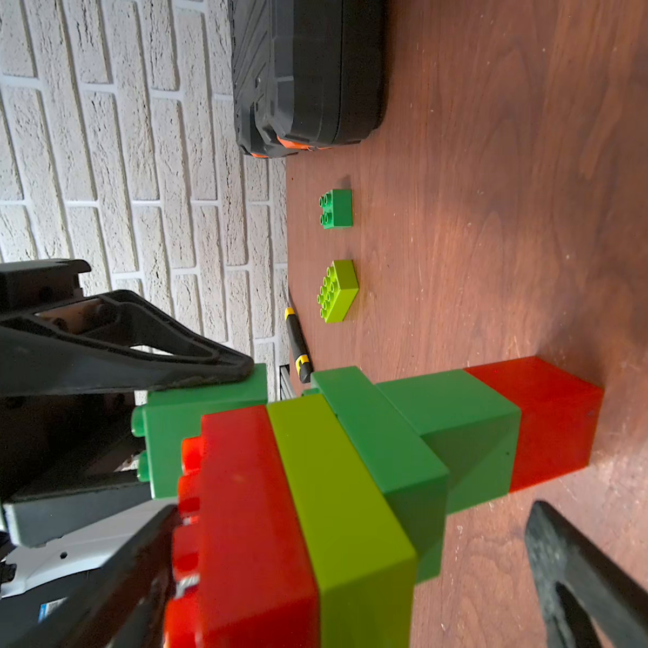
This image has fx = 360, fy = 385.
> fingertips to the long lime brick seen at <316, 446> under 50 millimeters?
yes
